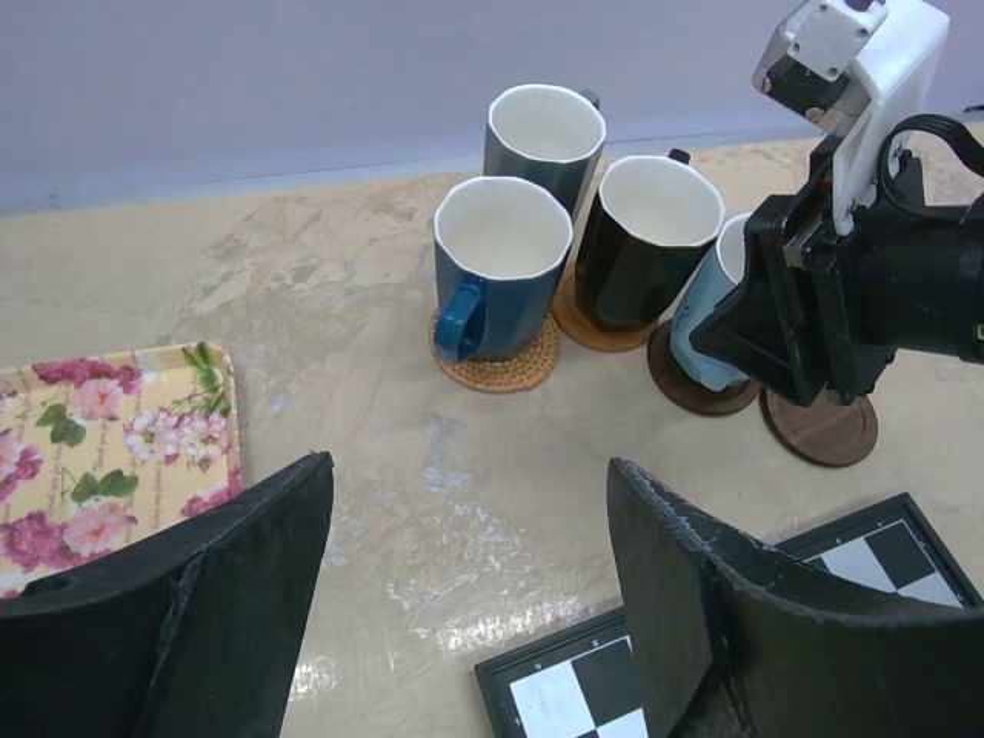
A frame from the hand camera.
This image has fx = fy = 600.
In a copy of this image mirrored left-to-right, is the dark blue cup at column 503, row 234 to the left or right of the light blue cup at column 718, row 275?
right

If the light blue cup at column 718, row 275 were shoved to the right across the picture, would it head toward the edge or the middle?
the edge

